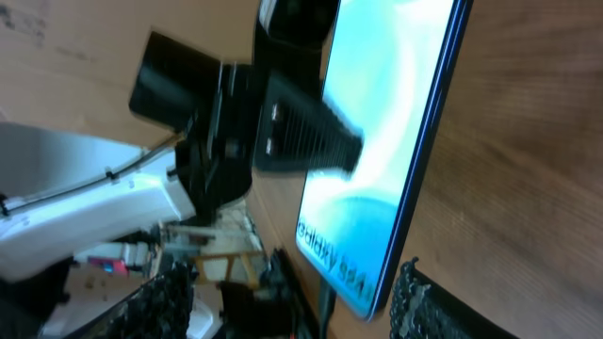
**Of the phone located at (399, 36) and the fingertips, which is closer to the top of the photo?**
the phone located at (399, 36)

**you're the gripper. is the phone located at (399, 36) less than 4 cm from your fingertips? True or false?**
false

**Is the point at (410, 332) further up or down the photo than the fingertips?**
down

